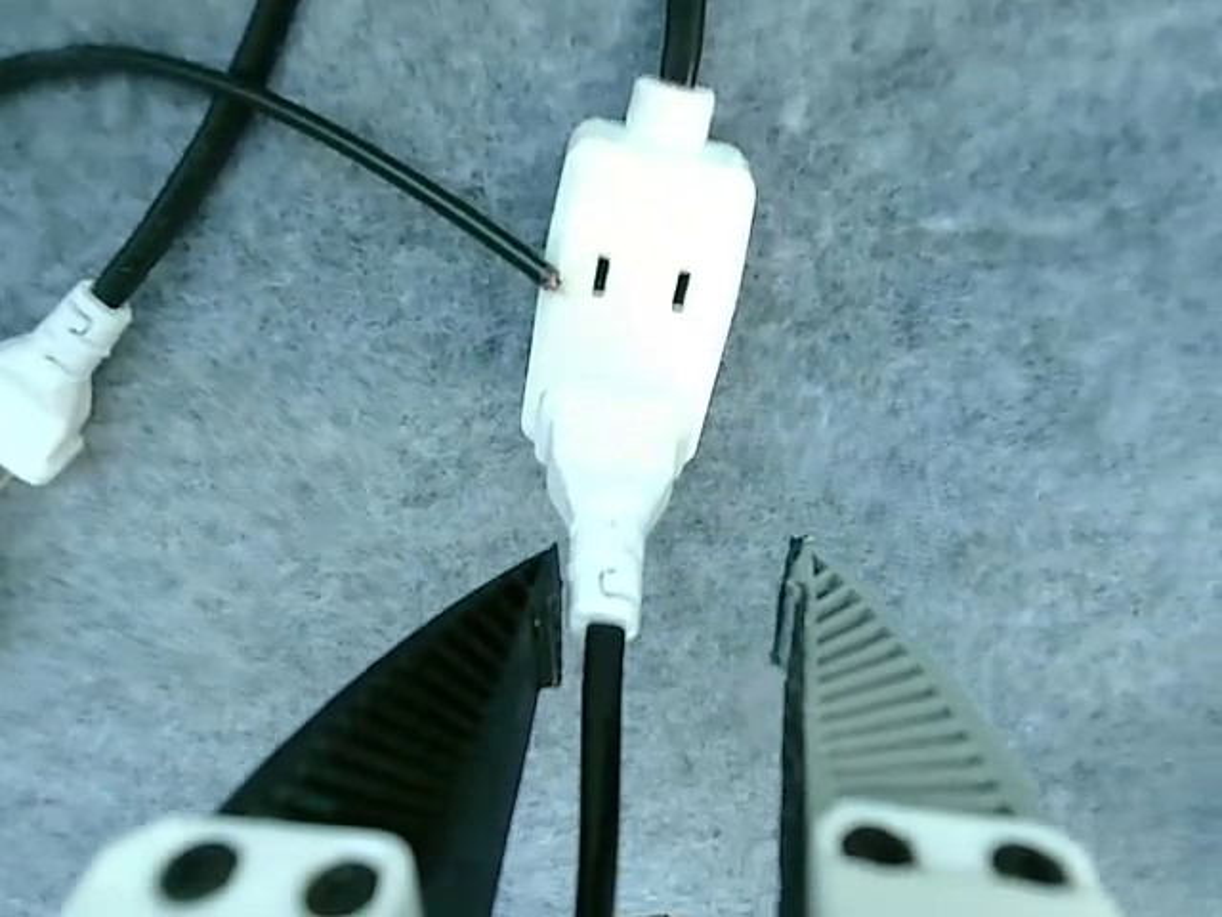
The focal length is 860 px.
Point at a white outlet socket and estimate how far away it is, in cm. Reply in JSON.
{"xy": [640, 287], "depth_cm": 12.4}
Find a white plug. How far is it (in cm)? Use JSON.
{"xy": [608, 543], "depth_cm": 12.2}
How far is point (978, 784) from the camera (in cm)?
8.3
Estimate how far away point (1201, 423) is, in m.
0.159
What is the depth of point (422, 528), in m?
0.179
